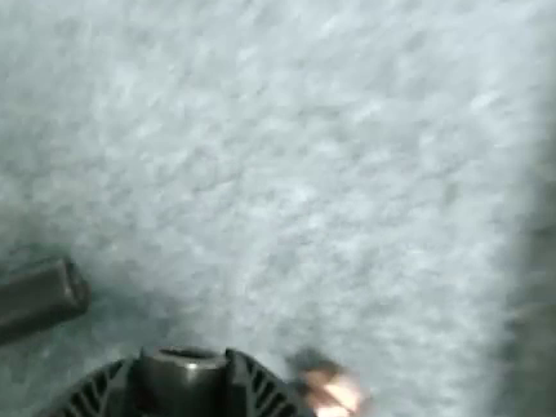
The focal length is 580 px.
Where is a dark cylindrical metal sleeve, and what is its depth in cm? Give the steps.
Pixel: (44, 294)
Edge pixels: (7, 276), (27, 333)
Size in the image = sqrt((27 - 7)**2 + (333 - 276)**2) = 60 px
Physical size ~ 1.6 cm
Distance from the camera = focal length * physical size / size in the image = 580 * 1.6 / 60 = 15.5 cm
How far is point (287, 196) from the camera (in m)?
0.17
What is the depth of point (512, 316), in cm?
15.5
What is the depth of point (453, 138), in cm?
16.8
